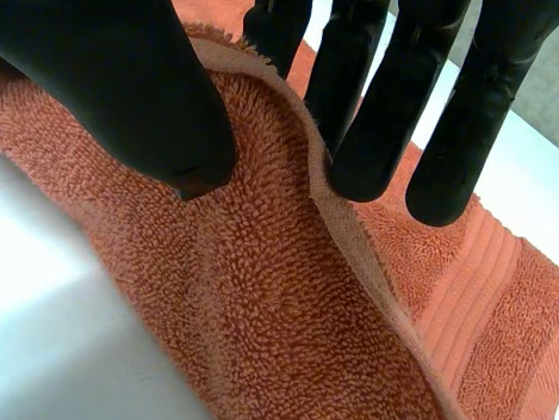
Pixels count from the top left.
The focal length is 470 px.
- How far off is the surface at [89, 320] from whoever took this picture (cm)?
- 15.7 centimetres
- How much distance separates the camera from the surface at [33, 352] (cm)?
- 14.5 centimetres
- Quick one: depth of the surface at [110, 357] (cm)?
- 15.3 centimetres
- From the camera's viewpoint, is the surface at [550, 221] closer in than the surface at [80, 332]?
- no
- Compute the depth of the surface at [79, 395] in camera coordinates. In cm, please.
- 14.3 centimetres
- Looking at this photo, what's the depth of the surface at [172, 365] (cm)?
- 15.6 centimetres
- Tell me the distance between the surface at [172, 365] and the surface at [80, 332]. In cm, please.
- 3.2 centimetres
